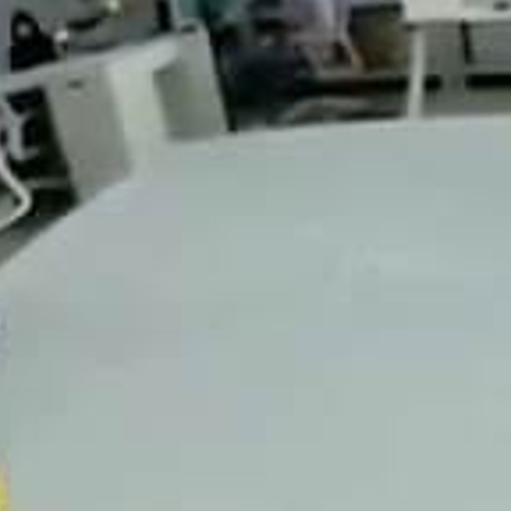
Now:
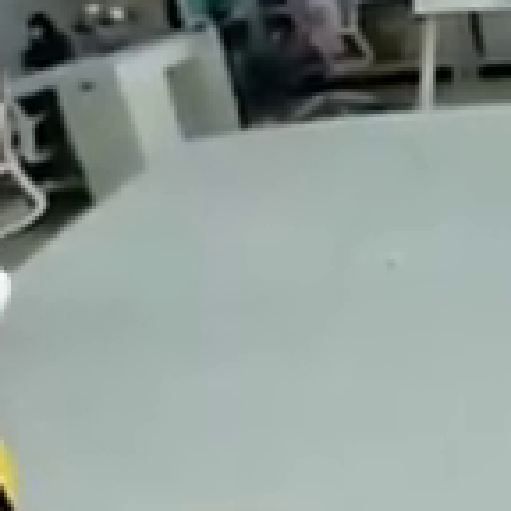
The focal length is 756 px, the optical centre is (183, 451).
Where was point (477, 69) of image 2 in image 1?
[465, 78]
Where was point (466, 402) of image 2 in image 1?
[447, 413]
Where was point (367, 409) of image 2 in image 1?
[348, 417]
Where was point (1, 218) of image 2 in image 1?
out of view
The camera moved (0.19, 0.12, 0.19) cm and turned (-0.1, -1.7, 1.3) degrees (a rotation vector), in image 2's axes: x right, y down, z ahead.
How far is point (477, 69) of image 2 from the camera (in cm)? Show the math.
In image 1: (465, 78)
Lens distortion: too large to triangulate
Depth ≈ 419.5 cm
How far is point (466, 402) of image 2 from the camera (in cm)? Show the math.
In image 1: (447, 413)
Lens distortion: too large to triangulate
Depth ≈ 44.9 cm
